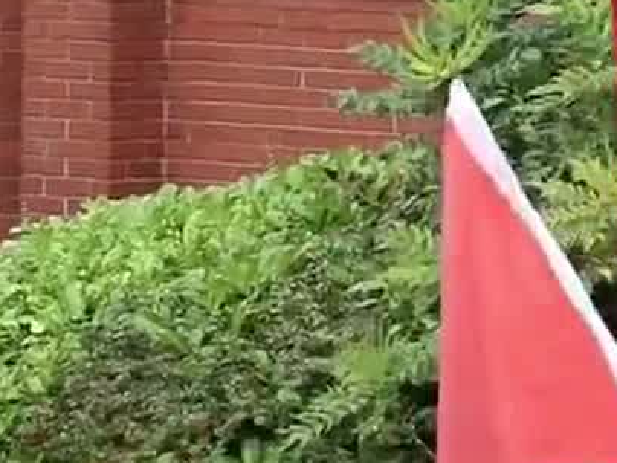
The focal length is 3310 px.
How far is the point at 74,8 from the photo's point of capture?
39.1 ft

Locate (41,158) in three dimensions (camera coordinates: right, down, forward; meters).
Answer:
(-0.98, -0.27, 12.16)

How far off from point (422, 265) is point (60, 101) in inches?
180

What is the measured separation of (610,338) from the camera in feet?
15.5

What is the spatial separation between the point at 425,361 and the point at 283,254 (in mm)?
866

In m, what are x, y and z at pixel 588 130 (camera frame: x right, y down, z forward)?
(0.66, -0.24, 7.92)

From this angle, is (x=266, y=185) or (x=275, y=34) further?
(x=275, y=34)

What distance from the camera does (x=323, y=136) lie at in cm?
1172

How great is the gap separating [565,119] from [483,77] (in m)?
0.24

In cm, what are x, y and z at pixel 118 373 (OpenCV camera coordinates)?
(-44, 33, 775)

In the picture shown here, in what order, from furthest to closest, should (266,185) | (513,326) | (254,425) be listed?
(266,185)
(254,425)
(513,326)

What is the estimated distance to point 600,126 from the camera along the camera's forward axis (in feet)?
25.9

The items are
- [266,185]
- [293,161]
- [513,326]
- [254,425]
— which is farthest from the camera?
[293,161]

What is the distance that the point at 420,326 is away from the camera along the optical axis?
25.0ft

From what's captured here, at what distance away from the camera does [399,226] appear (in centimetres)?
812

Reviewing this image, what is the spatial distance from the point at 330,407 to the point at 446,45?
1.20m

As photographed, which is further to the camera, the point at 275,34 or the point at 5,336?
the point at 275,34

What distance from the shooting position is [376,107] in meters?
8.20

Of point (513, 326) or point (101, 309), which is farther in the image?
point (101, 309)

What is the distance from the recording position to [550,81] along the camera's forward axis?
7.96 metres

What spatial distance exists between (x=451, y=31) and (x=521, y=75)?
267 millimetres

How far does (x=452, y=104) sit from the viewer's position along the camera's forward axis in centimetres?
520

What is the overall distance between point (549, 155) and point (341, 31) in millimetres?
3769
